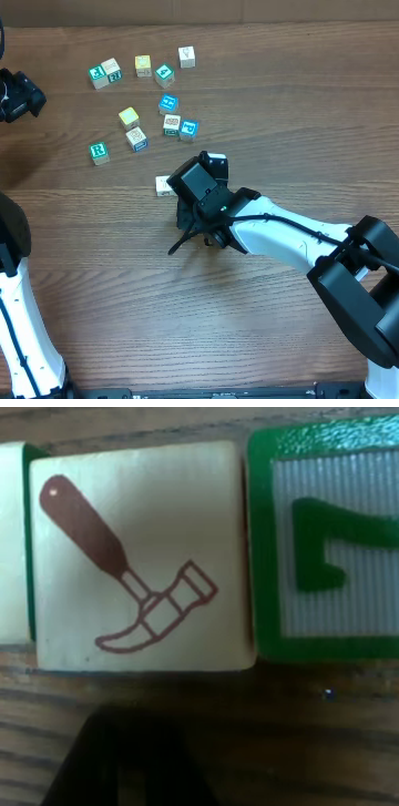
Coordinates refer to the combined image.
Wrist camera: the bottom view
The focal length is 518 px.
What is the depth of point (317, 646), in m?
0.07
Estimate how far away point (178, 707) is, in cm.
9.8
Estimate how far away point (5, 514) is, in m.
0.07
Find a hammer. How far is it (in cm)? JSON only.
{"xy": [140, 557], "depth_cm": 6.9}
